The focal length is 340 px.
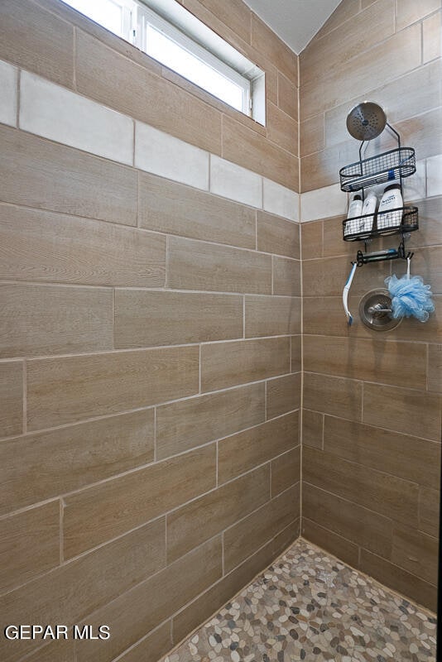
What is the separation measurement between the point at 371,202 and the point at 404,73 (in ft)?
1.67

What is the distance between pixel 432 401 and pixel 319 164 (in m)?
1.15

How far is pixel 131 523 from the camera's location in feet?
3.43

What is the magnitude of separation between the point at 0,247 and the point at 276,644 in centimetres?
150

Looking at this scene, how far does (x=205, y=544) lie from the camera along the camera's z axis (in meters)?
1.26

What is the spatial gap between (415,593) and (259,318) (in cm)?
124

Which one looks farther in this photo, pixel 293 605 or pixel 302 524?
pixel 302 524

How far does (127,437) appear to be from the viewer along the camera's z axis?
1.03 m

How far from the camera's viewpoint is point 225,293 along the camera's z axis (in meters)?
1.31

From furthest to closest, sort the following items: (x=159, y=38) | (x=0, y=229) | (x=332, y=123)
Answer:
(x=332, y=123) → (x=159, y=38) → (x=0, y=229)

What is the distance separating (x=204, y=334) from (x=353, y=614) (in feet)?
3.89

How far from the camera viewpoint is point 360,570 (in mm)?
1478

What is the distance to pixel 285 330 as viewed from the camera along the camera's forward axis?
159 centimetres

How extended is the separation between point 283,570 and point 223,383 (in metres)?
0.92

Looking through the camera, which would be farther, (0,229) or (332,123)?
(332,123)

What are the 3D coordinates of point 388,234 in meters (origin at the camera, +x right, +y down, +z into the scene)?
(0.65, -0.38, 1.32)

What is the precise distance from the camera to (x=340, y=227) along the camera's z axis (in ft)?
4.97

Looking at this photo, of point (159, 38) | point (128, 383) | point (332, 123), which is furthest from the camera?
point (332, 123)

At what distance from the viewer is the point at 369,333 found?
1.44 m

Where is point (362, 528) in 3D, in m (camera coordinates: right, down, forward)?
(0.62, 0.86, 1.48)

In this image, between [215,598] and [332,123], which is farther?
[332,123]

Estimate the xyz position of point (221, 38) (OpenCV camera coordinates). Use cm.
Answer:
(0, -115, 132)

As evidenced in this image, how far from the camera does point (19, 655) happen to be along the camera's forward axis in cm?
83
